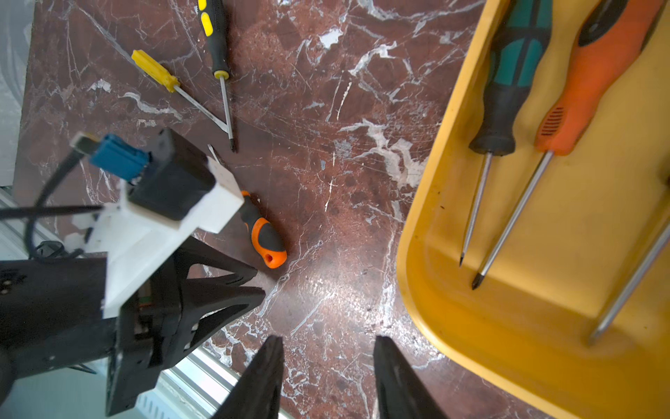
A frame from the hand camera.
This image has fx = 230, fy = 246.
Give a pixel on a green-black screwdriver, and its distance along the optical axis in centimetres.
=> [507, 72], 14.4 centimetres
